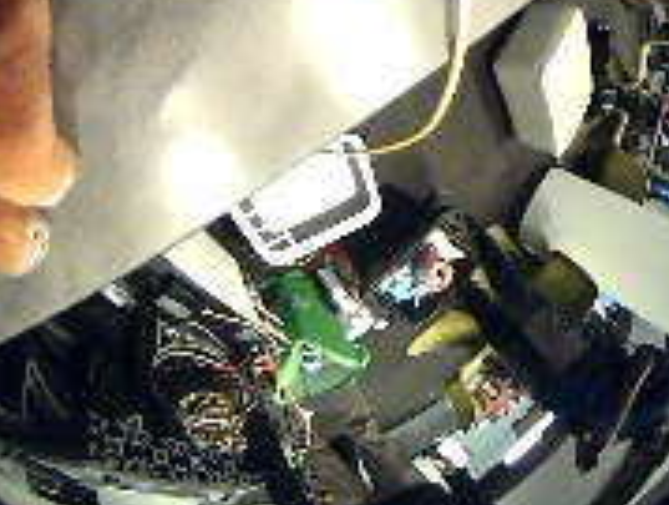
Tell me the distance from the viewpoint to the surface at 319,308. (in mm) 1092
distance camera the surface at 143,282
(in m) 0.520
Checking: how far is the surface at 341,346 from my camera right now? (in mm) 1005
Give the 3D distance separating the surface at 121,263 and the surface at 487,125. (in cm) 150.4
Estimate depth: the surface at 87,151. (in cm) 7.6
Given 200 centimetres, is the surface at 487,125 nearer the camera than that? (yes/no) Yes.
